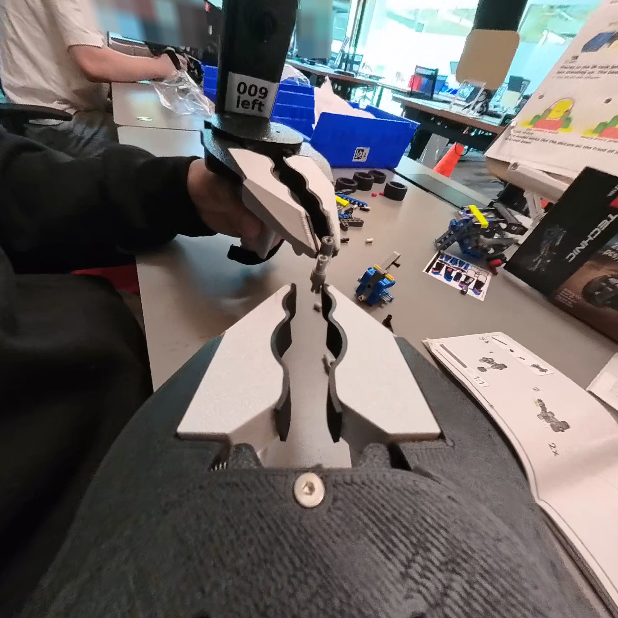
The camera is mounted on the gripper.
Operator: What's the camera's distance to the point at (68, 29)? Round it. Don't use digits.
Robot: seventy-five centimetres
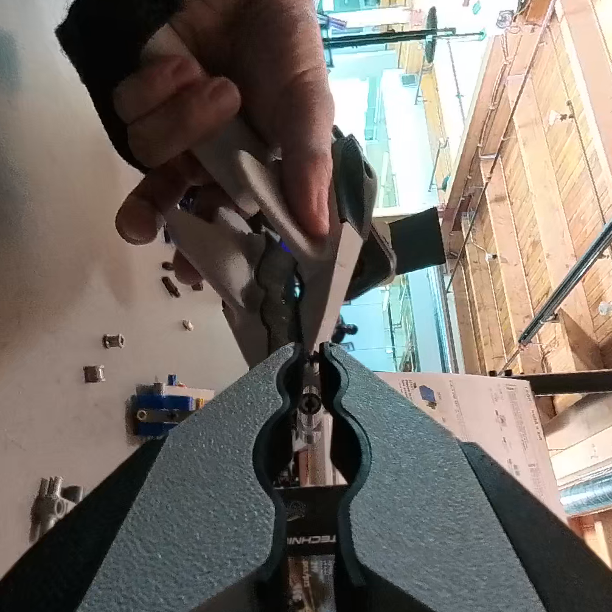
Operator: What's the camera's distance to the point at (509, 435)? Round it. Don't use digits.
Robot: seventy-six centimetres
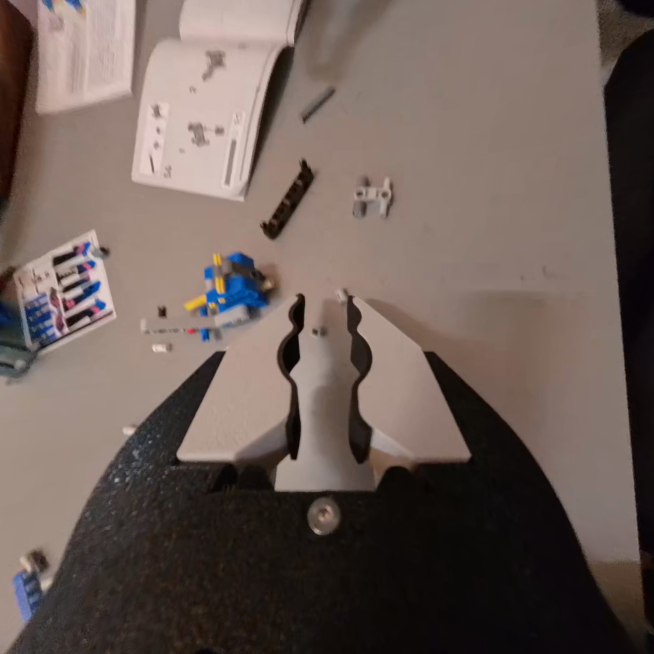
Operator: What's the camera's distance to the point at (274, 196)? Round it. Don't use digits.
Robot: twenty centimetres
